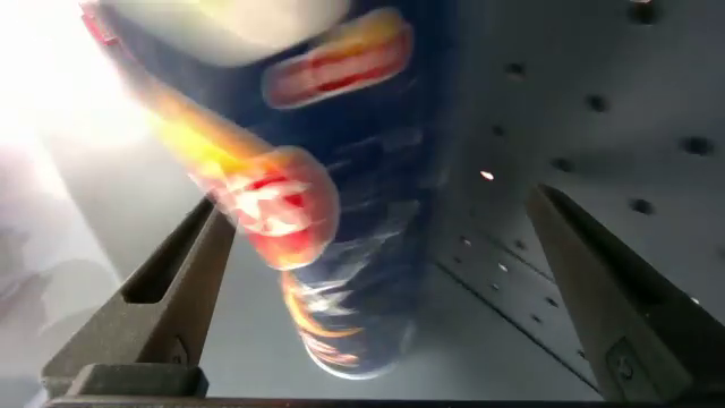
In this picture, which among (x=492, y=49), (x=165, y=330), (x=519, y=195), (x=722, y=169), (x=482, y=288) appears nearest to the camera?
(x=165, y=330)

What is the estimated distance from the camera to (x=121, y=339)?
6.9 centimetres

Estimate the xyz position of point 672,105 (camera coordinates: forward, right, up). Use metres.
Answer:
(0.100, 0.085, 0.027)

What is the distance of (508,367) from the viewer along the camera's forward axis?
0.697 feet

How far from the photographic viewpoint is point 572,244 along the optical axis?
96 millimetres

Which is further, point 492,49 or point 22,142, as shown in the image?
point 22,142

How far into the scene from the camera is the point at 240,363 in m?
0.230

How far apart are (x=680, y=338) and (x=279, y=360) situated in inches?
8.16

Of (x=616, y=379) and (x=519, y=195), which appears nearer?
(x=616, y=379)

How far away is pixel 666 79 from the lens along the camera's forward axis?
97 millimetres

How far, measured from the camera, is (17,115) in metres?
0.384

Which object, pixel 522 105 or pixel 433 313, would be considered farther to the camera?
pixel 433 313

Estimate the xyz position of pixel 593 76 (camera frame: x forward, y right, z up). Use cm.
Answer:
(10.9, 6.9, 3.8)

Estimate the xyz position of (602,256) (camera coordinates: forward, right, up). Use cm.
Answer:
(8.8, 5.8, -1.3)

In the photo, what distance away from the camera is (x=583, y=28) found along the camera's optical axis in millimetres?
103

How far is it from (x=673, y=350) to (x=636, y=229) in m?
0.077

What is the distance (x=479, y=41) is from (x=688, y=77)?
0.059 meters

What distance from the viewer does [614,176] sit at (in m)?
0.123

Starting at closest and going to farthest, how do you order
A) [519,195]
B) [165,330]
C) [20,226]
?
[165,330], [519,195], [20,226]

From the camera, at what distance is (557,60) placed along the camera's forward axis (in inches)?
4.47

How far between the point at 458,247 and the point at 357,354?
9.2 centimetres

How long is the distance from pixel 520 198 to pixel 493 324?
0.339 ft

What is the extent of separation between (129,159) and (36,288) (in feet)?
0.445
